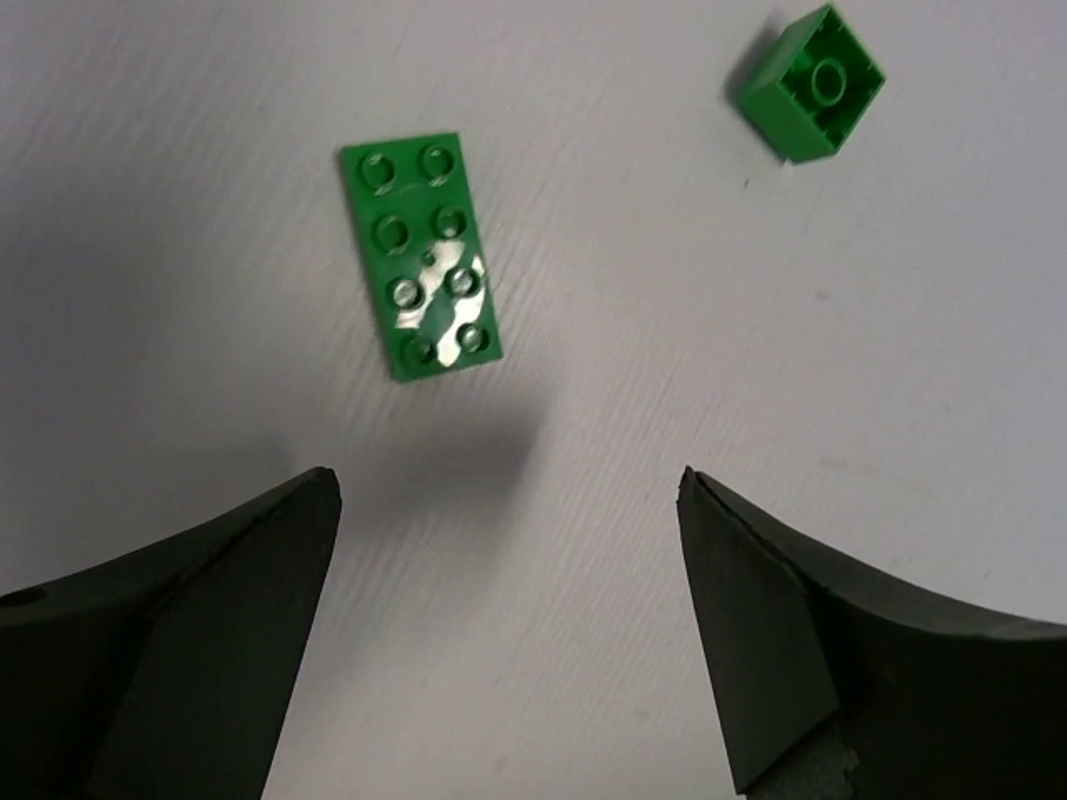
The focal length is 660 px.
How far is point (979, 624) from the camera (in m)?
0.064
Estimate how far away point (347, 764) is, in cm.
20.3
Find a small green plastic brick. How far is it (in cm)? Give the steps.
Position in the image: (405, 184)
Opposite edges: (396, 140), (445, 371)
Apparent size = sqrt((445 - 396)^2 + (371 - 140)^2) = 236 px
Physical size ≈ 6.3 cm
Depth = focal length * physical size / apparent size = 660 * 6.3 / 236 = 17.6 cm
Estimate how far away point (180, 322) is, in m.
0.168
